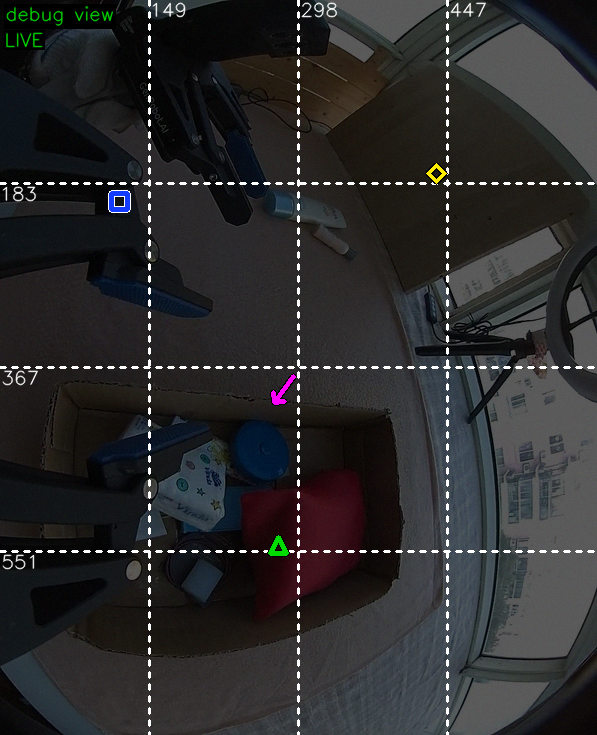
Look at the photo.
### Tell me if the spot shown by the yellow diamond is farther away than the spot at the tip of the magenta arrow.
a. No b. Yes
b. Yes

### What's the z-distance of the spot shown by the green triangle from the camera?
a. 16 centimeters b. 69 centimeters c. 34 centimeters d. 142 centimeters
a. 16 centimeters

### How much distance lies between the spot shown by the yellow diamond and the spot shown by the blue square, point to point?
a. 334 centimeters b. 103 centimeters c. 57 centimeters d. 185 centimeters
c. 57 centimeters

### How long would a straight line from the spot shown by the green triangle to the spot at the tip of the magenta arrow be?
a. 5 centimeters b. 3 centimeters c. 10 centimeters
c. 10 centimeters

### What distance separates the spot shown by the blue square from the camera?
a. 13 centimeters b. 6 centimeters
b. 6 centimeters

